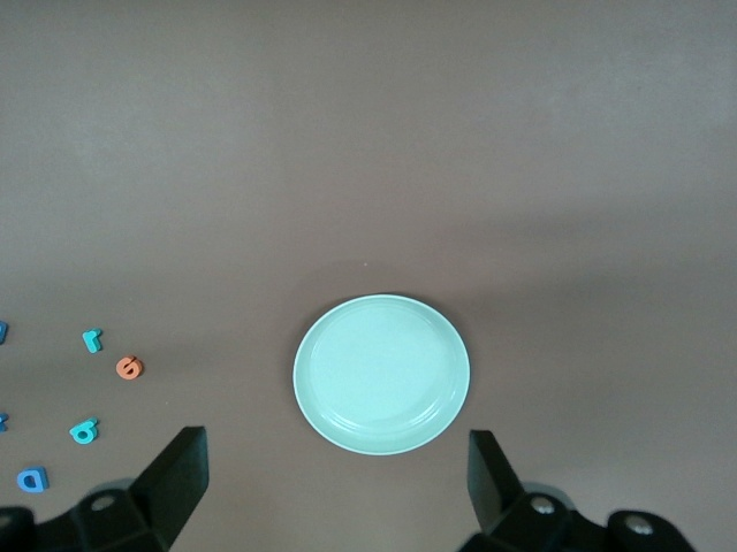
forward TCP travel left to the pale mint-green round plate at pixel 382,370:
35 centimetres
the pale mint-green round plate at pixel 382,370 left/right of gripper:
right
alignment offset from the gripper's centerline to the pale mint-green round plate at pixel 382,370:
right: 3 centimetres and down: 9 centimetres
